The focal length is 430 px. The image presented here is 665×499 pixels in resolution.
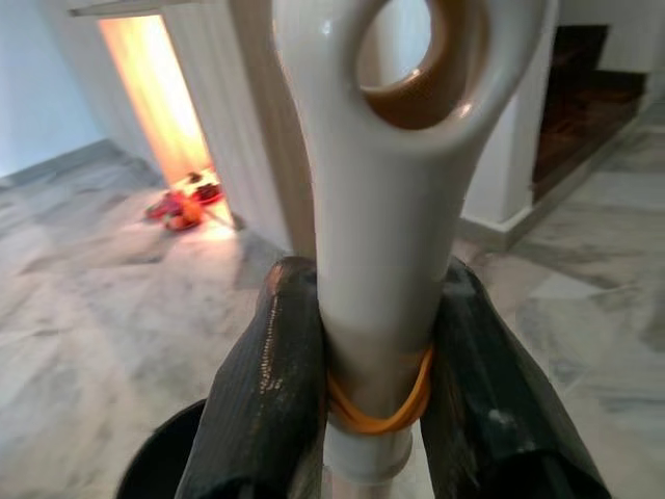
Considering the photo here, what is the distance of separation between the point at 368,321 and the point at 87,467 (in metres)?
1.108

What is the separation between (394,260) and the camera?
0.195ft

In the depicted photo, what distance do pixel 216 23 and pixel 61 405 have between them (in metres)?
1.003

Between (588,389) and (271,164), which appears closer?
(588,389)

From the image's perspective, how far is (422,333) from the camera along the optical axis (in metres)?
0.068

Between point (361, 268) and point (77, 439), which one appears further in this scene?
point (77, 439)

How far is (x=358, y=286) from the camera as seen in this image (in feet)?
0.210

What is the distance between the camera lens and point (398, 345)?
6.8 centimetres

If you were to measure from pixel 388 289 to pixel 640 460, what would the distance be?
103.2 cm

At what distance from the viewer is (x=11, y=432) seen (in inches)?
39.83

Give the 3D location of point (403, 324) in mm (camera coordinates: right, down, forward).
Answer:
(10, 12, 66)

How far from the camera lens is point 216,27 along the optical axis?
97.9 cm

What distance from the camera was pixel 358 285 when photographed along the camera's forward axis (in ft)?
0.209

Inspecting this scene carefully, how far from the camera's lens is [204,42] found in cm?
105.5

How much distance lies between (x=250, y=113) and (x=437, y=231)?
107.5 centimetres

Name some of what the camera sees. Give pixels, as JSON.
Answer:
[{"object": "handle", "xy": [386, 208]}]

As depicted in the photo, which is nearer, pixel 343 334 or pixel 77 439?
pixel 343 334

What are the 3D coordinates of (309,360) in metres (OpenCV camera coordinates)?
(-0.004, 0.017, 0.063)
